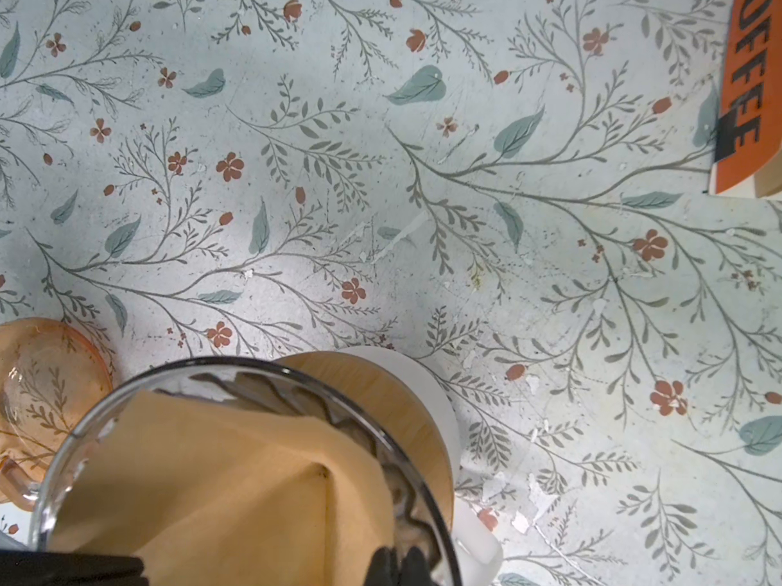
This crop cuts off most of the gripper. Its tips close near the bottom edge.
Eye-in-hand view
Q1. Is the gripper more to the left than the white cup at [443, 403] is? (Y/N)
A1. Y

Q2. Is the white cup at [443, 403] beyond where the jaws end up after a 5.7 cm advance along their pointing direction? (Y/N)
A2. Y

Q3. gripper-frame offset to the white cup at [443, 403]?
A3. 2.6 cm right, then 5.9 cm down, then 13.7 cm forward

